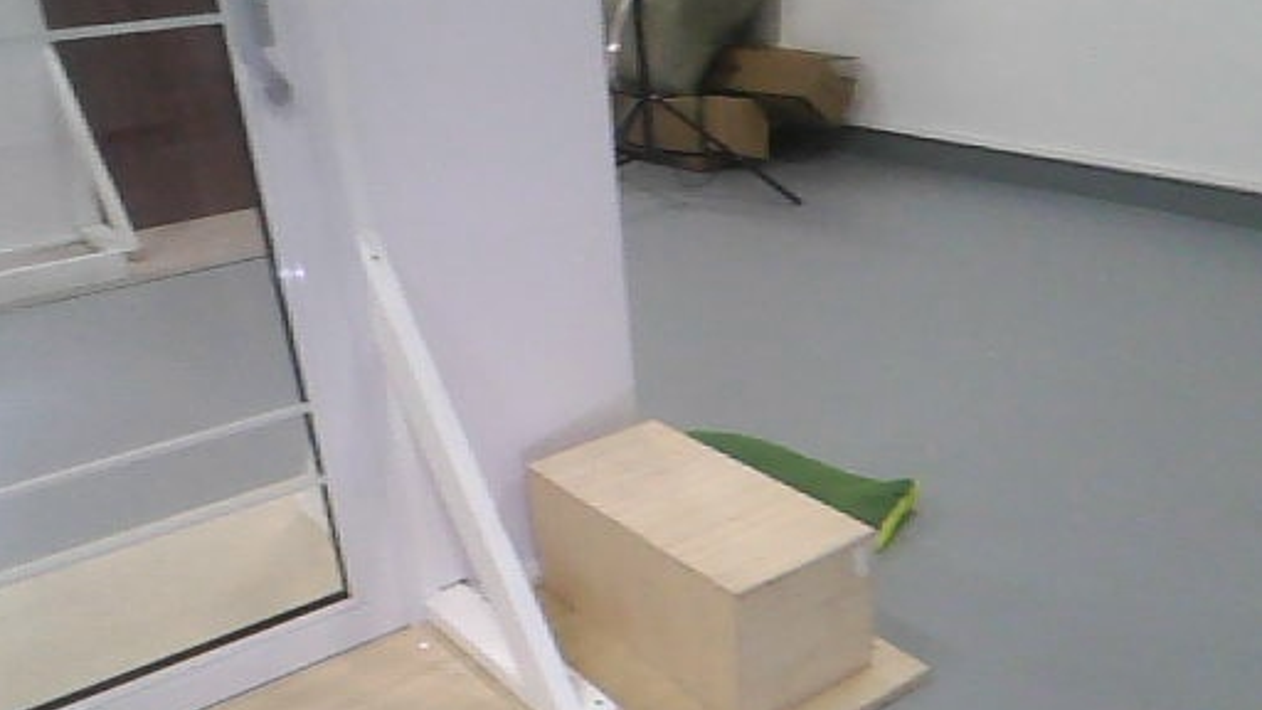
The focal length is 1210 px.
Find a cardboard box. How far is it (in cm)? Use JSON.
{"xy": [706, 565], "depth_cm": 146.3}
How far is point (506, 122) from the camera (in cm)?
158.4
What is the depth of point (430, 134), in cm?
152.4
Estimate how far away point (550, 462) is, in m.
1.737
